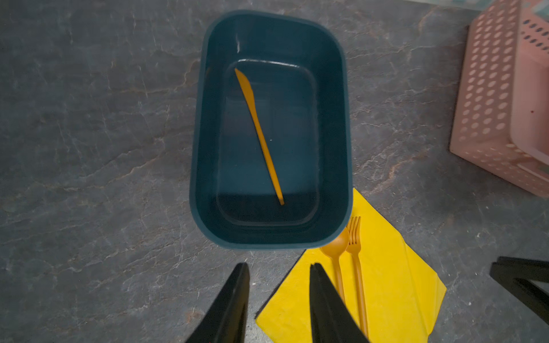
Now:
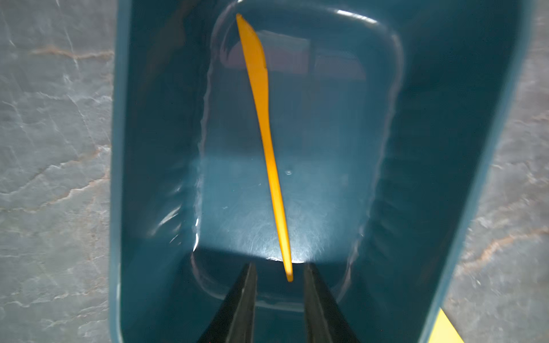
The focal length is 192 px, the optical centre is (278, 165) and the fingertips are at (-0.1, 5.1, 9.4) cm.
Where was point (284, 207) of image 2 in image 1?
[272, 159]
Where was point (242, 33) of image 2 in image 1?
[238, 76]
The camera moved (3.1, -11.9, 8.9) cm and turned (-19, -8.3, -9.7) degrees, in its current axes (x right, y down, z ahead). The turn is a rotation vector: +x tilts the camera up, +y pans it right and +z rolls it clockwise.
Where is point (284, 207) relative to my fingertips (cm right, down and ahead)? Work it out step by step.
In image 1: (272, 159)
Lens distortion: small
With the camera's turn undone = (272, 159) rotated by (19, 8.3, 9.7) degrees = (308, 93)
Shift in y = 93 - 207 = -114 px
Pixels from centre = 93 - 165 = -72 px
Depth = (focal length × move down - pixels from centre × move ahead) / shift = (192 × (-11.9) - (-72) × 8.9) / (-114) = (-2284.8 - (-640.8)) / (-114) = -1644 / (-114) = 14.4 cm
Right of the camera ≈ 0.5 cm
Down from the camera ≈ 2.9 cm
From the fingertips = (right, down, depth) - fingertips = (0.5, 2.9, 14.4) - (-0.1, 5.1, 9.4) = (0.6, -2.2, 5.0) cm
If I closed now, would that point be between the fingertips? no
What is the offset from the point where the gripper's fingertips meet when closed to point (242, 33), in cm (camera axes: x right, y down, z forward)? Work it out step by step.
In image 1: (238, 76)
Lens distortion: small, but non-square pixels can throw off triangulation
Estimated depth ≈ 13.0 cm
Right of the camera ≈ -2.5 cm
Down from the camera ≈ -8.4 cm
From the fingertips = (right, down, depth) - fingertips = (-2.5, -8.4, 13.0) - (-0.1, 5.1, 9.4) = (-2.4, -13.5, 3.6) cm
If I closed now, would that point be between the fingertips? no
